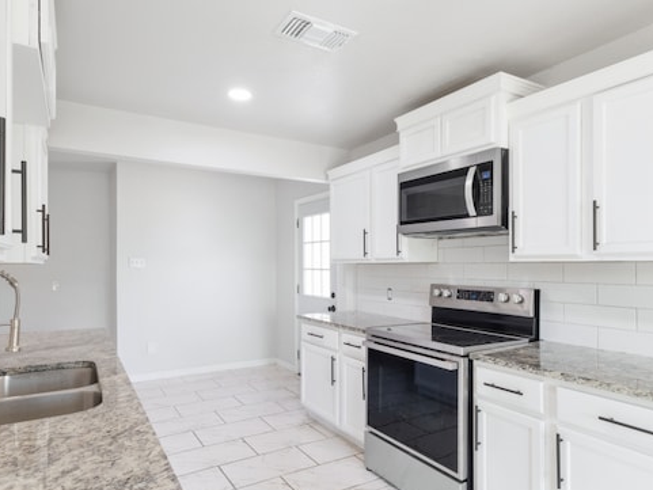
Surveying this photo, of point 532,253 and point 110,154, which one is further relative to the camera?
point 110,154

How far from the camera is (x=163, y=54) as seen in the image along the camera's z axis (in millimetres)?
2287

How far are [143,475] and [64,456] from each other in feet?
0.84

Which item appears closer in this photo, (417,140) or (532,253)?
(532,253)

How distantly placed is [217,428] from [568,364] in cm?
260

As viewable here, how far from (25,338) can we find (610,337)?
3344 mm

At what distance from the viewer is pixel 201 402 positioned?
395 cm

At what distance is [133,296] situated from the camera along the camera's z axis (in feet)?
14.9

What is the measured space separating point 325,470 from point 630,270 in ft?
6.75

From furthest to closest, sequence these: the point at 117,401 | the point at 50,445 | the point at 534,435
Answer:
the point at 534,435, the point at 117,401, the point at 50,445

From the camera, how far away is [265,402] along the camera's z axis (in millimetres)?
3973

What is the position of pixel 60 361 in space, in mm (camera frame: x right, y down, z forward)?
(-1286, 564, 1986)

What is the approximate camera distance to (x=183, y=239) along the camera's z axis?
490cm

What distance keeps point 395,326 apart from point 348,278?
117 cm

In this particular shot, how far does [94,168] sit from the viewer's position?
4.75 metres

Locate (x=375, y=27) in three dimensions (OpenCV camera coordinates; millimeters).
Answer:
(232, -1042, 2083)

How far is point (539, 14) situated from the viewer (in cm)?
200

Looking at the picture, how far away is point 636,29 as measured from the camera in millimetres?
2133

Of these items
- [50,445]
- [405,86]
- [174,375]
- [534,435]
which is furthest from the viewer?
[174,375]

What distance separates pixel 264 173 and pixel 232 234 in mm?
1698

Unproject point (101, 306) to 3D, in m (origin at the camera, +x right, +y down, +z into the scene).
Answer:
(-2.67, 0.72, 4.90)

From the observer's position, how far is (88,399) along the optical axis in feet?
5.28

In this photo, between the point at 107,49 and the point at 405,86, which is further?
the point at 405,86
